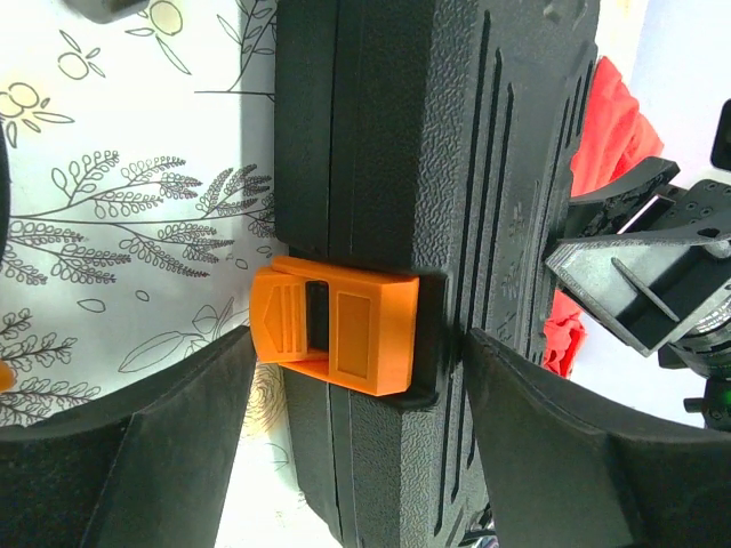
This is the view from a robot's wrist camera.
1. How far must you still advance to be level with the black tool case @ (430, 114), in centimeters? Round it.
Approx. 2 cm.
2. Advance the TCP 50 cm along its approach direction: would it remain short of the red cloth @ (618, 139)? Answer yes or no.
No.
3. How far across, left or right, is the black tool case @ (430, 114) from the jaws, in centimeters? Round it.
2 cm right.
